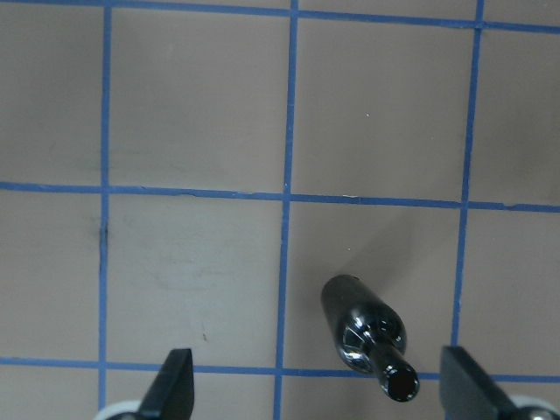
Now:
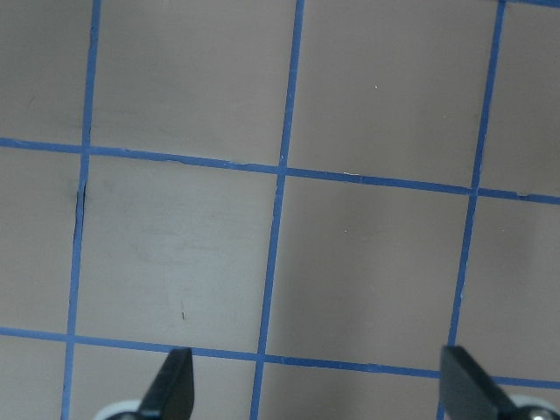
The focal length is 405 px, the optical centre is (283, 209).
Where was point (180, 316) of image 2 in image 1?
[201, 337]
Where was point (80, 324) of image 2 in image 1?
[111, 351]
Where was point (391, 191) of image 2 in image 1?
[388, 209]
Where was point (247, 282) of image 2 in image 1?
[260, 301]
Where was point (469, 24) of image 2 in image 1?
[449, 52]
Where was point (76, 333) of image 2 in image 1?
[107, 360]
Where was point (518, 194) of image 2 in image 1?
[505, 205]
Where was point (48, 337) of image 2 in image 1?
[80, 364]
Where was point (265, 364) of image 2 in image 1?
[283, 377]
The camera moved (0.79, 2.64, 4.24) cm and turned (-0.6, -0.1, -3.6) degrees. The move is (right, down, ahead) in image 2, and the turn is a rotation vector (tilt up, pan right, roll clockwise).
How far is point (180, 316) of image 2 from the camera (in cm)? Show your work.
Same point in image 1: (201, 337)
Lens distortion: small
Corrected for the turn = (201, 337) rotated by (0.6, 0.1, 3.6) degrees = (194, 327)
Parallax in x = 194 - 180 = 14 px
Pixels from centre = 194 - 283 = -89 px
Depth = (focal length * move right - pixels from centre * move ahead) / parallax = (405 * 0.79 - (-89) * 4.24) / 14 = (319.95 - (-377.36)) / 14 = 697.31 / 14 = 49.8 cm
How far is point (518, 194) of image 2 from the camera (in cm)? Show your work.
Same point in image 1: (505, 205)
Lens distortion: small
Corrected for the turn = (505, 205) rotated by (0.6, 0.1, 3.6) degrees = (506, 215)
Parallax in y = 215 - 194 = 21 px
Pixels from centre = 215 - 209 = 6 px
Depth = (focal length * move down - pixels from centre * move ahead) / parallax = (405 * 2.64 - 6 * 4.24) / 21 = (1069.2 - 25.44) / 21 = 1043.76 / 21 = 49.7 cm
